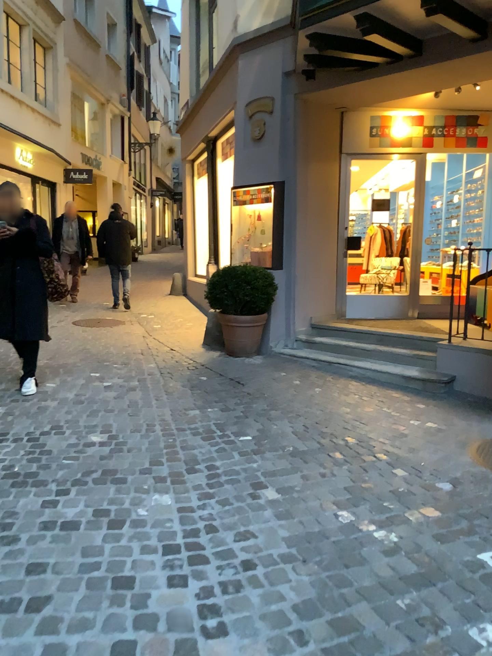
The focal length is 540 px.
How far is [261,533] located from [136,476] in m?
0.85

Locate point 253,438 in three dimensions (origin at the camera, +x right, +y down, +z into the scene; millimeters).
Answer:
(57, 772, 3572)

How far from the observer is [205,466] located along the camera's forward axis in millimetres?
3098

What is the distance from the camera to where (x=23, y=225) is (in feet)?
14.6

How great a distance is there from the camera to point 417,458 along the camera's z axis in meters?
3.32

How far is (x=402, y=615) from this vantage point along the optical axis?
6.26ft

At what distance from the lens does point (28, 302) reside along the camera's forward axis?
4461 millimetres

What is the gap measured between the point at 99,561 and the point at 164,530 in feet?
1.09

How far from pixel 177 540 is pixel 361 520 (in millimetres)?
873

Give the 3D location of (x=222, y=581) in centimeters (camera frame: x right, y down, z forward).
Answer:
(-8, 99, 206)

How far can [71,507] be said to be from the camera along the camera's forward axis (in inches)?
102

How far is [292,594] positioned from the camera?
78.5 inches

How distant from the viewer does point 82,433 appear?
11.6 feet

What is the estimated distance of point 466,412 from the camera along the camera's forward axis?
14.1 feet

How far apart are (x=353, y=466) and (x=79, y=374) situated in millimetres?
2808

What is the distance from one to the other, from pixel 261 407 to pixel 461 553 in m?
2.10

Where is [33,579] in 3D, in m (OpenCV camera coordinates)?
(-0.79, 0.97, 2.03)

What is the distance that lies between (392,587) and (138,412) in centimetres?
236
